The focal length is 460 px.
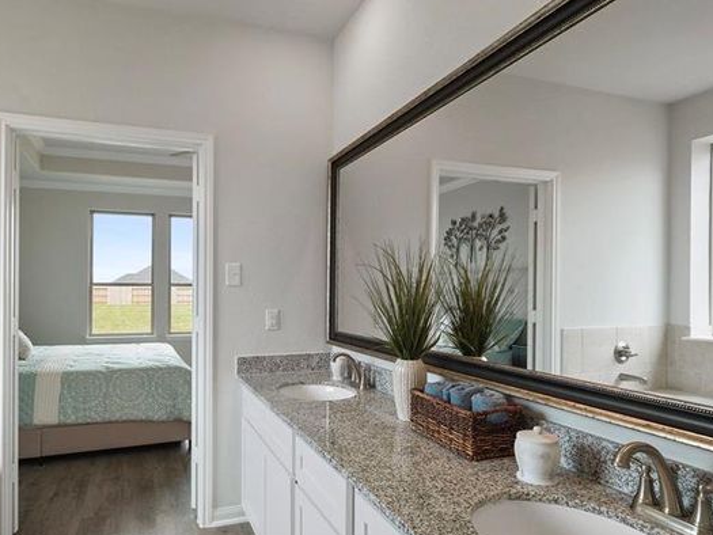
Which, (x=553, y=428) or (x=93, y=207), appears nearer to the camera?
(x=553, y=428)

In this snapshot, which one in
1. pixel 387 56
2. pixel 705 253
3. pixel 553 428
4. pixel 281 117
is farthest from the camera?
pixel 281 117

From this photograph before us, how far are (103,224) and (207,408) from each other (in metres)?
4.15

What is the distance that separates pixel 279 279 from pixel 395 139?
973mm

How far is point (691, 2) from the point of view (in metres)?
1.09

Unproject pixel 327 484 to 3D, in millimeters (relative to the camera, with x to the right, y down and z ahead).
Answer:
(-97, 651, 1318)

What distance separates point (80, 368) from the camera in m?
3.08

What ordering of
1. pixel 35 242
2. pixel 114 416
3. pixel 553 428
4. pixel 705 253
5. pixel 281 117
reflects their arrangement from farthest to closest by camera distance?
1. pixel 35 242
2. pixel 114 416
3. pixel 281 117
4. pixel 553 428
5. pixel 705 253

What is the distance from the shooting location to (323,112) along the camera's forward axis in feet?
8.90

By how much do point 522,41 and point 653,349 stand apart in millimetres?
918

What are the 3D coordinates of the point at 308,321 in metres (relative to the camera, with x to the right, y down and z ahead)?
(-0.30, 0.32, 2.60)

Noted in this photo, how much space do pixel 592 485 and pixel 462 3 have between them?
155 cm

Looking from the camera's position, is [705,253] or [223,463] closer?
[705,253]

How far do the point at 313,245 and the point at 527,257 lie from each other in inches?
55.0

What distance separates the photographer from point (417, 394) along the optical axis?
1.57 metres

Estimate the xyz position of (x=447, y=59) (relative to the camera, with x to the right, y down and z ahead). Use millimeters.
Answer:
(300, -741, 1774)

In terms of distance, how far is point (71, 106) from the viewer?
211cm

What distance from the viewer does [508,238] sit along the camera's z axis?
1.54 m

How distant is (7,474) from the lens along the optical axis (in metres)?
1.89

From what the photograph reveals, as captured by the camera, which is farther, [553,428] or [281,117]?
[281,117]

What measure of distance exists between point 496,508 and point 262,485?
122 centimetres

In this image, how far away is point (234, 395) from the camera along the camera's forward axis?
7.79ft

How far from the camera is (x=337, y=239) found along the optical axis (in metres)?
2.56
